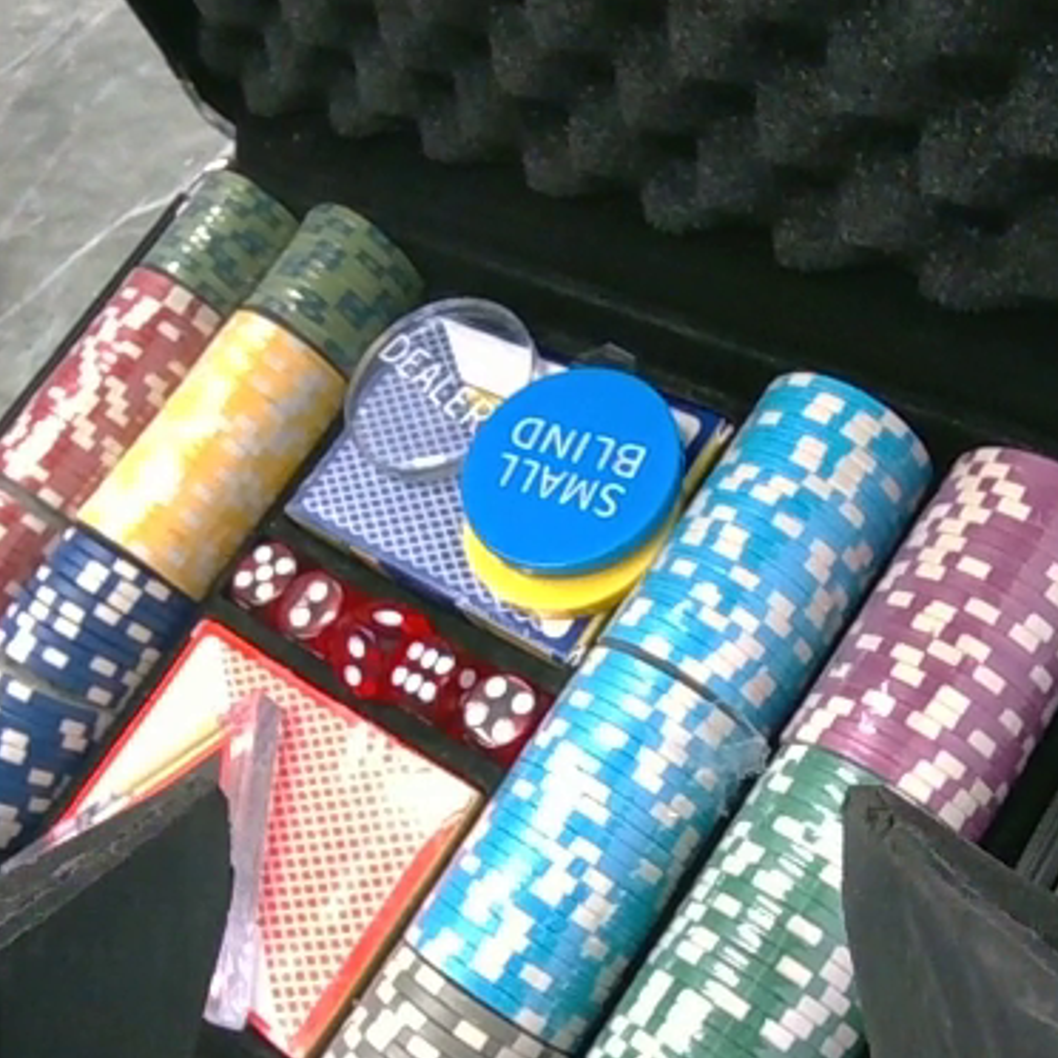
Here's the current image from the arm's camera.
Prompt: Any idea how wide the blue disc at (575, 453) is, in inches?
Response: 1.9

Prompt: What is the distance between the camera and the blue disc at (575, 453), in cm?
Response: 26.7

